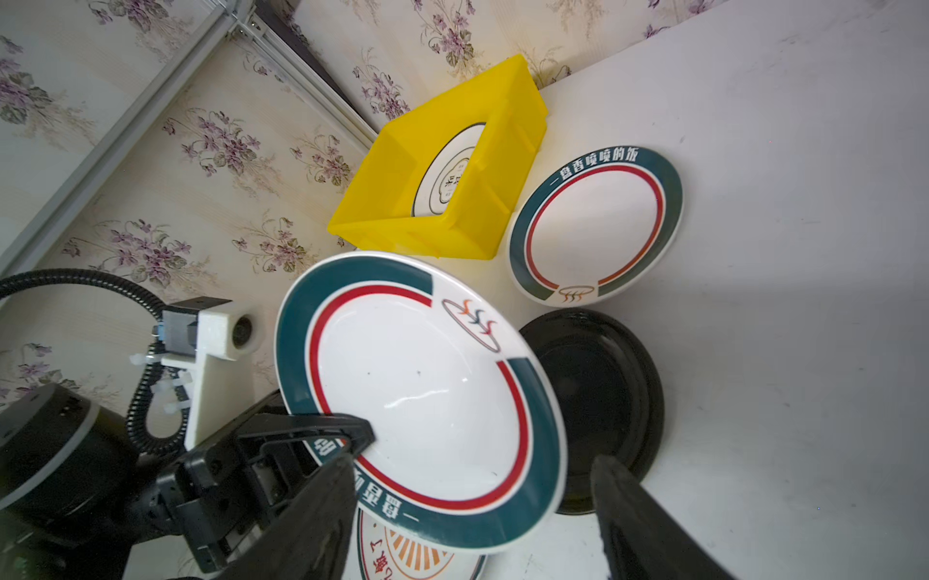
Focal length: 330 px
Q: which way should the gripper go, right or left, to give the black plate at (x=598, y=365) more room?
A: left
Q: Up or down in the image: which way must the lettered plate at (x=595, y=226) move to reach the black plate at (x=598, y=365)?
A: down
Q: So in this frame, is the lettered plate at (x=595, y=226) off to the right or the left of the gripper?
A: right
